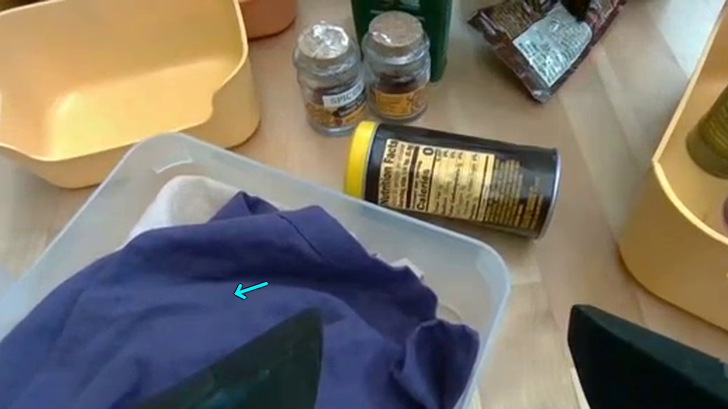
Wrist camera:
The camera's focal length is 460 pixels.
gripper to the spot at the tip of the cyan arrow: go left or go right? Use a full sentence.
To center on the spot at the tip of the cyan arrow, the arm must translate left.
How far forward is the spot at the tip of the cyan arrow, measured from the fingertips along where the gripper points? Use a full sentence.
The remaining forward travel before the fingers are even with the spot at the tip of the cyan arrow is 6.7 cm.
